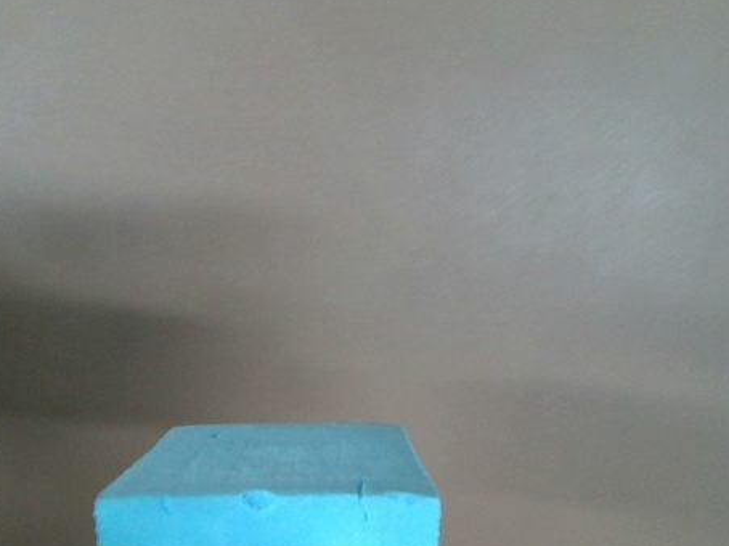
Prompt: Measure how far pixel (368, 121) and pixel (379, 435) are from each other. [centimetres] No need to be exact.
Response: 22cm

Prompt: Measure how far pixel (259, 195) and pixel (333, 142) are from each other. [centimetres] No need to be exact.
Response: 5cm

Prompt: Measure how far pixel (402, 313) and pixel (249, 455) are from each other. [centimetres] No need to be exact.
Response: 22cm

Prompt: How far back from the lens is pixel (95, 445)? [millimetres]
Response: 351mm

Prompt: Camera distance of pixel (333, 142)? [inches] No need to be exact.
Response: 13in

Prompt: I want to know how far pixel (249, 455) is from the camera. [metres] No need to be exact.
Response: 0.13m

